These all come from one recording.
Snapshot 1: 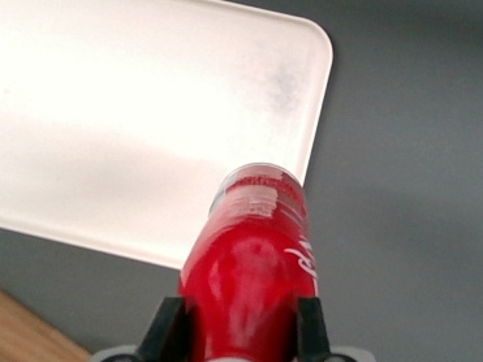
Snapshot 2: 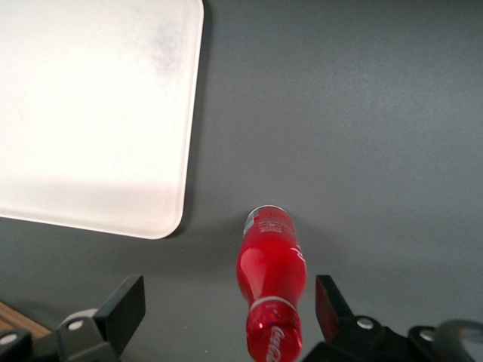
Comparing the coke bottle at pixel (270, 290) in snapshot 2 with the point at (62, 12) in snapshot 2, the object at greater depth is the point at (62, 12) in snapshot 2.
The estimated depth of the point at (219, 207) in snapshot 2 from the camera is 0.321 meters.
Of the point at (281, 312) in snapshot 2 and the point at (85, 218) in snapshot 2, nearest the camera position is the point at (281, 312) in snapshot 2.
